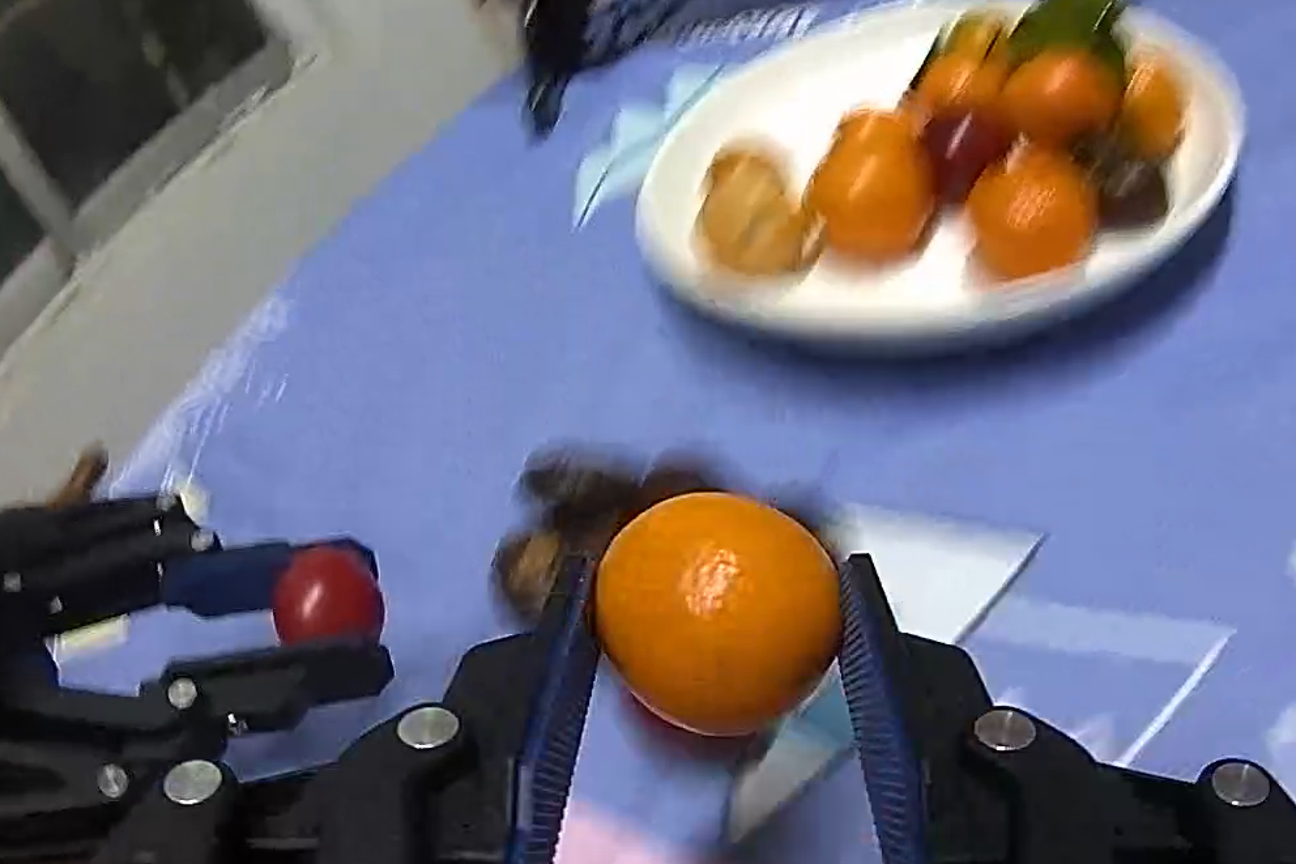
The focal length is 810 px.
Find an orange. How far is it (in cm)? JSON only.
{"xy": [719, 609], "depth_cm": 10.6}
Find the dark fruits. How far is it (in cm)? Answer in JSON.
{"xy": [572, 518], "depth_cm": 23.4}
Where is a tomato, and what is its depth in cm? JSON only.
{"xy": [327, 592], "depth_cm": 16.5}
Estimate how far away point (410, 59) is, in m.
1.364
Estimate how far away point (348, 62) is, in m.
1.269
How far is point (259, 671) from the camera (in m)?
0.145
